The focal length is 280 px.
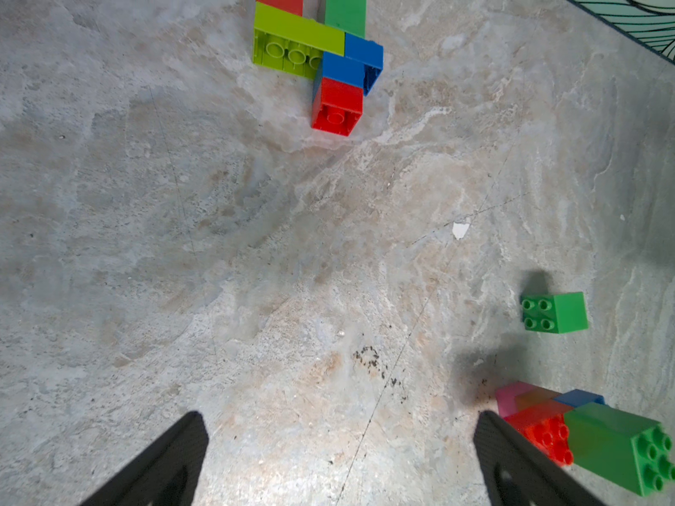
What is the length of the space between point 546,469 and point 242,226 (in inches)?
7.67

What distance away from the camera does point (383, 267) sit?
236 mm

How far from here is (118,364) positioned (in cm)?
17.3

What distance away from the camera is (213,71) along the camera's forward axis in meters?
0.213

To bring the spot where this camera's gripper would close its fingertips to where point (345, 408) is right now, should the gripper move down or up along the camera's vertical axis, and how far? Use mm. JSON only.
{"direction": "down", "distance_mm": 57}

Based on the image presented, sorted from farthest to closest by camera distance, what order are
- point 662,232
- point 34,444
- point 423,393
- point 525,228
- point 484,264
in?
point 662,232 → point 525,228 → point 484,264 → point 423,393 → point 34,444

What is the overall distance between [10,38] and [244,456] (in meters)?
0.286

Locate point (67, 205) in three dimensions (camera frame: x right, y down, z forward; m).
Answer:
(-0.165, -0.027, 0.176)

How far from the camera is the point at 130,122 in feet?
0.632

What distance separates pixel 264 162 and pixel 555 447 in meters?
0.280

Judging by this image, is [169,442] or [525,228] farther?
[525,228]

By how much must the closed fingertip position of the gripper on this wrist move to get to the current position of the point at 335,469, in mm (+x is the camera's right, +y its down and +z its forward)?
(-3, 95, 109)

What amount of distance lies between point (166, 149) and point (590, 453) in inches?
13.49

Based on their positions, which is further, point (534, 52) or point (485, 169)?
point (534, 52)

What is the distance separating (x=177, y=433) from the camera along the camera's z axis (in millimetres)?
79

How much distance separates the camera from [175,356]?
0.182 metres

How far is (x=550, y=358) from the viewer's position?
0.282 metres

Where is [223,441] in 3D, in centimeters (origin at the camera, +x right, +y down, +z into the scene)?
(-7.4, 11.5, 18.4)

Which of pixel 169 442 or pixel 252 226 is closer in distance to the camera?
pixel 169 442

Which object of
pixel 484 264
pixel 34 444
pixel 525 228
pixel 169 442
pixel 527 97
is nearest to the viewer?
pixel 169 442

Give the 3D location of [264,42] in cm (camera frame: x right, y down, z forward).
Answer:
(-5.2, -14.3, 20.8)

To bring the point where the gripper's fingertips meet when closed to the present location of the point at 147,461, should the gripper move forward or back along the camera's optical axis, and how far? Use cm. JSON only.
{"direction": "back", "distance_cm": 2.6}

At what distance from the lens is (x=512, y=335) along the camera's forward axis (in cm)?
27.0

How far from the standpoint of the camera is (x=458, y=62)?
0.293 m

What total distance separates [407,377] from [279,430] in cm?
10.5

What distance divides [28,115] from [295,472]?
27.3 centimetres

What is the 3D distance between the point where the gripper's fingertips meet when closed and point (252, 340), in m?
0.120
